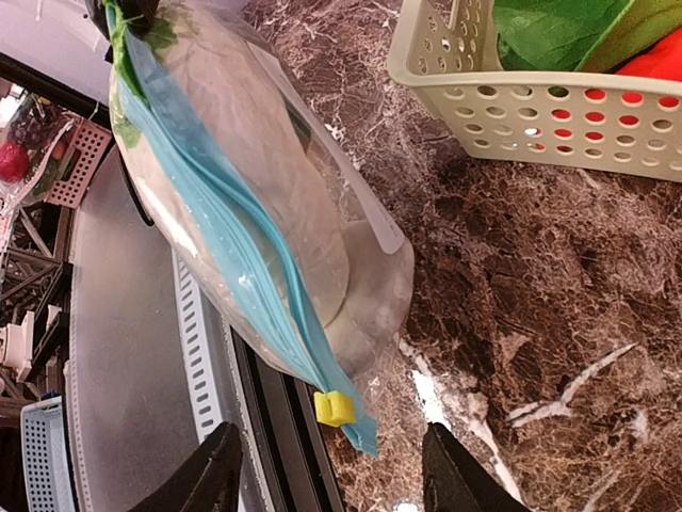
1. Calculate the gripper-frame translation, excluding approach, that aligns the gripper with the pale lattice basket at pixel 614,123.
11.2 cm to the right, 8.8 cm up.
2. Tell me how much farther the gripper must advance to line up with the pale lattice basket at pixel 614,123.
5.9 cm.
